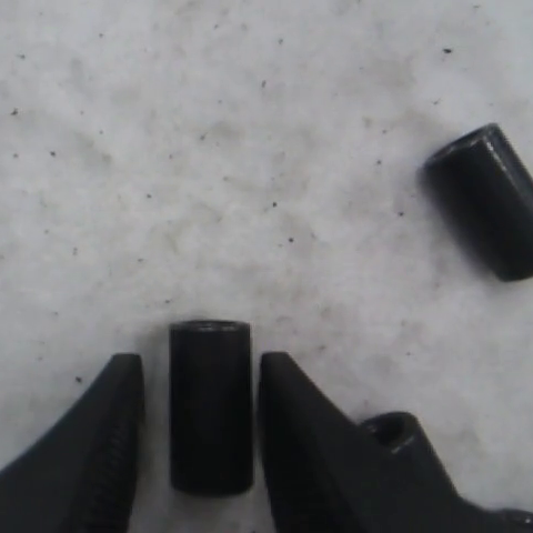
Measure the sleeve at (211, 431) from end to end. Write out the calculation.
Physical size ≈ 3.4 cm
Opposite edges: (211, 321), (211, 496)
Apparent size = 496 − 321 = 175 px
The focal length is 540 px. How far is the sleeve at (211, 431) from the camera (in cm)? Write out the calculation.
Distance from the camera = focal length × physical size / apparent size = 540 × 3.4 / 175 = 10.5 cm
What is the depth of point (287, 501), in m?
0.096
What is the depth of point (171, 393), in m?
0.111
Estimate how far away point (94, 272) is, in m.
0.122
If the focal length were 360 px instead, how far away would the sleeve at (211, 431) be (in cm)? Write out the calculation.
Distance from the camera = focal length × physical size / apparent size = 360 × 3.4 / 175 = 7.0 cm
